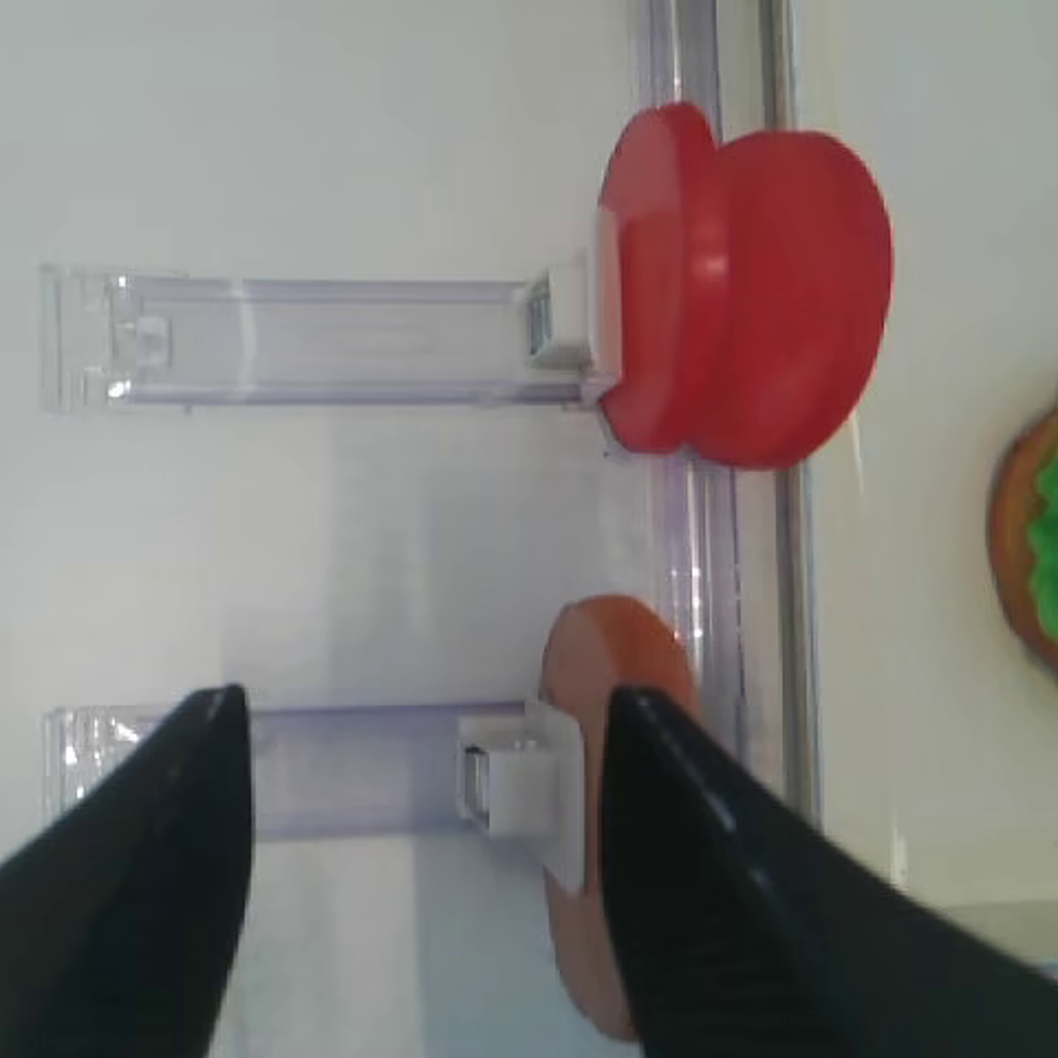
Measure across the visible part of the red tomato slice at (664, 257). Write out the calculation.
True size ≈ 7.6 cm
Edges: (663, 109), (666, 450)
Size in the image = √((666 - 663)² + (450 - 109)²) = 341 px
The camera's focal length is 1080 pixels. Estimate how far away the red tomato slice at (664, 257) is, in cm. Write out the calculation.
Depth = focal length · true size / size in the image = 1080 · 7.6 / 341 = 24.1 cm
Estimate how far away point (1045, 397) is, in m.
0.319
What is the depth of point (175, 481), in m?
0.290
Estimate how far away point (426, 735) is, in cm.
29.2
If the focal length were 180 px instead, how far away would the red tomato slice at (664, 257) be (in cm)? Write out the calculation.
Depth = focal length · true size / size in the image = 180 · 7.6 / 341 = 4.0 cm
